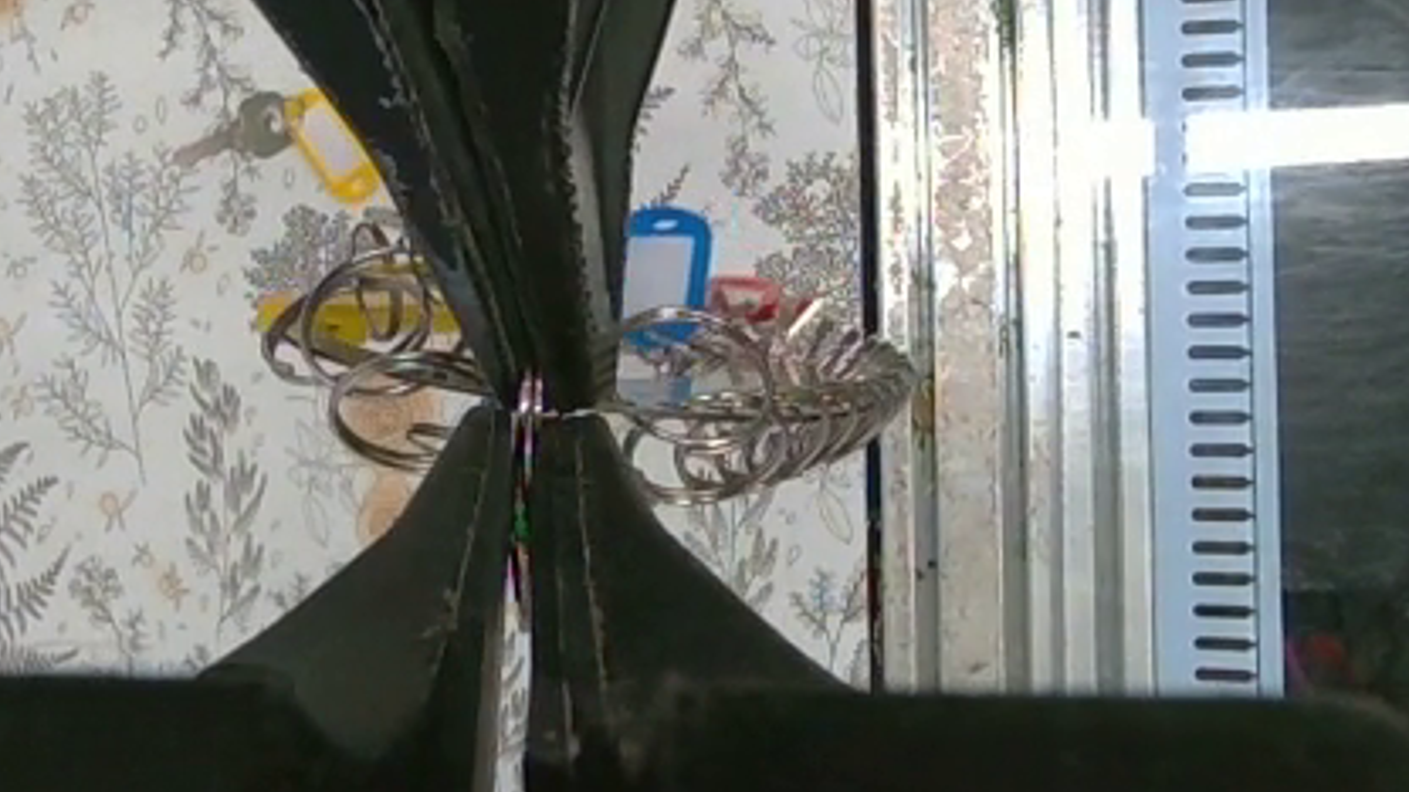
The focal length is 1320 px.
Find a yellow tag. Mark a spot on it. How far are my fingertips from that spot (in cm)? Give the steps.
Where the fingertips would meet: pixel (516, 433), depth ≈ 14.9 cm
Yellow tag: pixel (350, 191), depth ≈ 51.6 cm
Forward = object depth - fingertip depth = 51.6 - 14.9 = 36.7 cm
Right of the fingertips ≈ -7.4 cm
Down from the fingertips ≈ -4.9 cm
Distance = √(forward² + right² + down²) = √(36.7² + (-7.4)² + (-4.9)²) = 37.8 cm
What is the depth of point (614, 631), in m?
0.083
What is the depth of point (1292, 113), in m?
0.436
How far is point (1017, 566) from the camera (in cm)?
45.6
